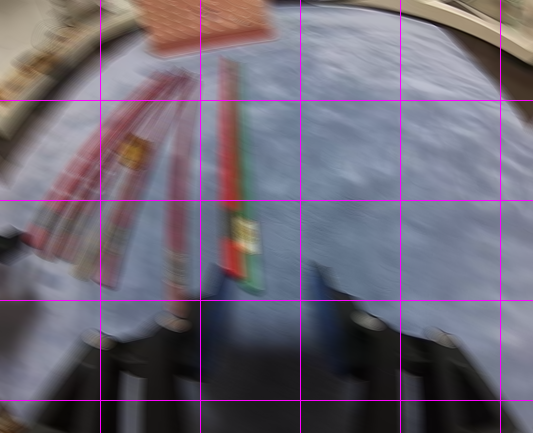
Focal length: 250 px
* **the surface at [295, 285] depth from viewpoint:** 0.121 m
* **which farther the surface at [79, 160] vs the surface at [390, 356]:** the surface at [79, 160]
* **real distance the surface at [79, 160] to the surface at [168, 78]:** 0.133 m
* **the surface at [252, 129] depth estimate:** 0.181 m
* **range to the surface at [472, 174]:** 0.137 m
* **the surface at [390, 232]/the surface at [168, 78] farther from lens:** the surface at [168, 78]
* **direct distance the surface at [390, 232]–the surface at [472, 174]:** 0.088 m
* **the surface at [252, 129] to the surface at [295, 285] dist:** 0.117 m
